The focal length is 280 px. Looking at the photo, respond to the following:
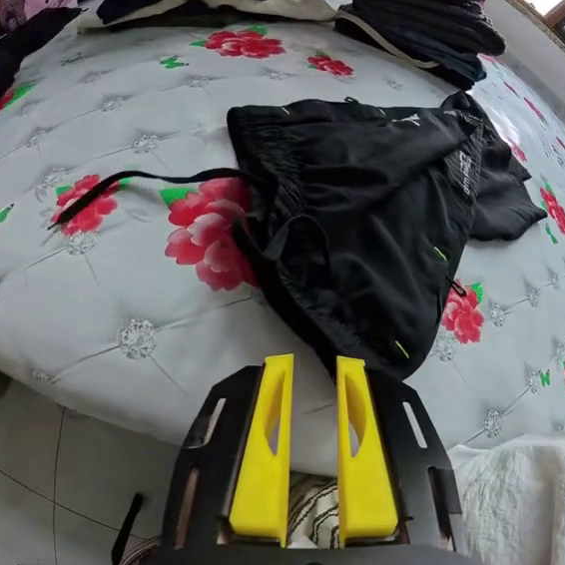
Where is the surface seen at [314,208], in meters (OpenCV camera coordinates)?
(0.030, -0.072, 0.269)

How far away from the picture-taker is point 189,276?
0.232 metres

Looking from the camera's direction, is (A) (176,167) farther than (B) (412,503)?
Yes

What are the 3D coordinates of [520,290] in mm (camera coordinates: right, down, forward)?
(333, -9, 309)

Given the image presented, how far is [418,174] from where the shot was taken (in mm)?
320

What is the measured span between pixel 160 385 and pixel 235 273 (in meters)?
0.110

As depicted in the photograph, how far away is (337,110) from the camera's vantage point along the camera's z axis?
35.0cm

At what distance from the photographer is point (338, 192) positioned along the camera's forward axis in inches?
11.01

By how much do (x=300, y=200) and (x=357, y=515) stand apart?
0.262 m

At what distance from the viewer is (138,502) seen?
2.216 ft

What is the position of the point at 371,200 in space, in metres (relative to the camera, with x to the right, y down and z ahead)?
(0.090, -0.089, 0.283)

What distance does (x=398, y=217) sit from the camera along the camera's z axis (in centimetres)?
28.7

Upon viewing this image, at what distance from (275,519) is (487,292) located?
0.355 meters

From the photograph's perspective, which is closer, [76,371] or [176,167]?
[76,371]

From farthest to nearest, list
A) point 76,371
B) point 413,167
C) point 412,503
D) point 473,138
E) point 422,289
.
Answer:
point 473,138 > point 413,167 > point 422,289 > point 76,371 > point 412,503

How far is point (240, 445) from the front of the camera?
0.235 feet

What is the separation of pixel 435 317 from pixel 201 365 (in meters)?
0.215

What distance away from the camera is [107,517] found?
2.146ft

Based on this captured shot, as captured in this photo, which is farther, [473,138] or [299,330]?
[473,138]

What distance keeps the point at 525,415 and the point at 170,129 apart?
55.0 centimetres

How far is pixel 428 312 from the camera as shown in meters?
0.240

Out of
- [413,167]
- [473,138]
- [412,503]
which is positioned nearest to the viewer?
[412,503]

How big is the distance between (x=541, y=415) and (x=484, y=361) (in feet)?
0.490
